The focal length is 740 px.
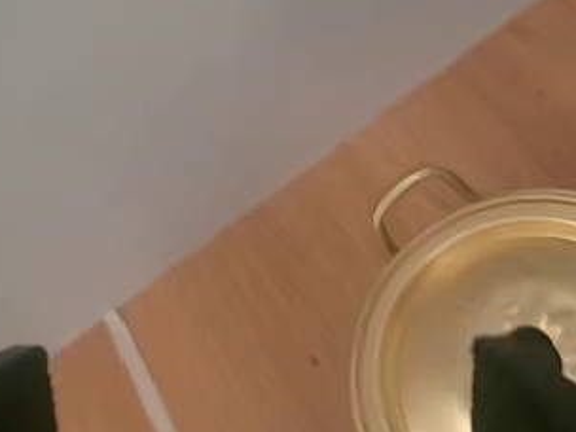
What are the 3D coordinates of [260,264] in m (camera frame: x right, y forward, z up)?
(-0.017, 0.490, -0.032)

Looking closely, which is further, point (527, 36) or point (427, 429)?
point (527, 36)

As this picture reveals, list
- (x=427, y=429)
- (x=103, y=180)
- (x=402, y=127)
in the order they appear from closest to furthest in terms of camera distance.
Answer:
(x=427, y=429) → (x=103, y=180) → (x=402, y=127)

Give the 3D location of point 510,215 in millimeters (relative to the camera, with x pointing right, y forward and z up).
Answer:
(110, 356, 0)

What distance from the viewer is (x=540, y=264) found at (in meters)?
0.34

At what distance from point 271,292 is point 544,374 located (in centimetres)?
38.3

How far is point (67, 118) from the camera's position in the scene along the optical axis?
1.205 feet

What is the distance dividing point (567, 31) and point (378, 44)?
0.426 ft

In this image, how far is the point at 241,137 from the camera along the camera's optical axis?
44.4 cm

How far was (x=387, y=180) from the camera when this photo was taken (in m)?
0.47

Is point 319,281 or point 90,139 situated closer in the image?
point 90,139

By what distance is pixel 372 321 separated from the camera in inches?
14.49

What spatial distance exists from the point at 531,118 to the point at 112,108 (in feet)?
0.82

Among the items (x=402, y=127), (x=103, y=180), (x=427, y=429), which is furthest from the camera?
(x=402, y=127)

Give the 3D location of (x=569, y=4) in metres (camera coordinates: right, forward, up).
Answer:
(0.184, 0.466, 0.138)

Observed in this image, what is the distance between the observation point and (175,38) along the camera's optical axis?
14.16 inches

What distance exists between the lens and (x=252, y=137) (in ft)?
1.47

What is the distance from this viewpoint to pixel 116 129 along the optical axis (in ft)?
1.28

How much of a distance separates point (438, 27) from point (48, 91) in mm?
234

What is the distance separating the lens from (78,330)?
521 millimetres

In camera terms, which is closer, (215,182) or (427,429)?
(427,429)

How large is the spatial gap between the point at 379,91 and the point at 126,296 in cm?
22.2

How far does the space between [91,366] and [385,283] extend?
240 mm
